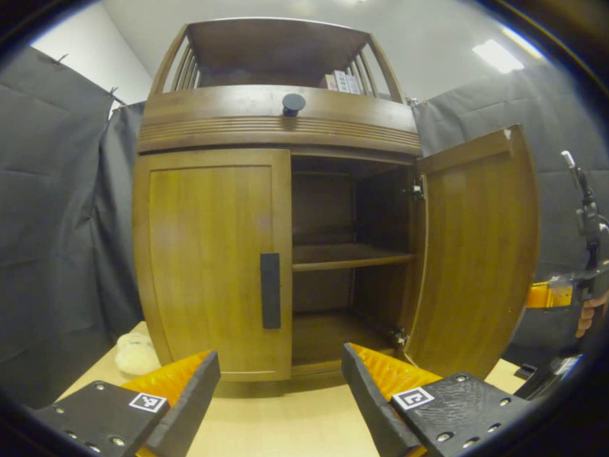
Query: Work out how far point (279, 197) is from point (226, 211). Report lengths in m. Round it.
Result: That's roughly 0.10 metres.
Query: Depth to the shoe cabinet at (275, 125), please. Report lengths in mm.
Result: About 387 millimetres.
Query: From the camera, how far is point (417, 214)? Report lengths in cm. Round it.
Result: Roughly 46 centimetres.
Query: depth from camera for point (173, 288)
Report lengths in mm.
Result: I'd estimate 359 millimetres.
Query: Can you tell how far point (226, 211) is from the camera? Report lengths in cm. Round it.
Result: I'd say 37 centimetres.
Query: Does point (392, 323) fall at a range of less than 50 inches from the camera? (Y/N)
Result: Y
